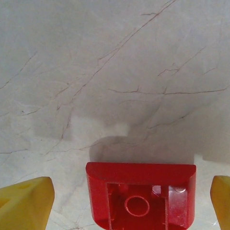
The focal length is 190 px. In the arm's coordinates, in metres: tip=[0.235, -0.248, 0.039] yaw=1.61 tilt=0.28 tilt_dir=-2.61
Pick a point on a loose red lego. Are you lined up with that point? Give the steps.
Loose red lego: pixel (141, 199)
Spot straight below the gripper: (132, 184)
Gap right in the image ≈ 0.005 m
Gap up in the image ≈ -0.010 m
Image right, in the arm's axes = (cos(yaw), sin(yaw)) = (cos(1.61), sin(1.61)) = (-0.039, 0.999)
Image up, in the arm's axes = (-sin(yaw), cos(yaw)) = (-0.999, -0.039)
Move = gap right × image right + gap up × image up = 0.005 × (-0.039, 0.999) + (-0.010) × (-0.999, -0.039) = (0.010, 0.005) m
New position = tip + move = (0.235, -0.248) + (0.010, 0.005) = (0.245, -0.243) m
Length of the move = √(0.010² + 0.005²) = 0.011 m
Lined up (within 0.02 m)? 0.011 < 0.02, so yes
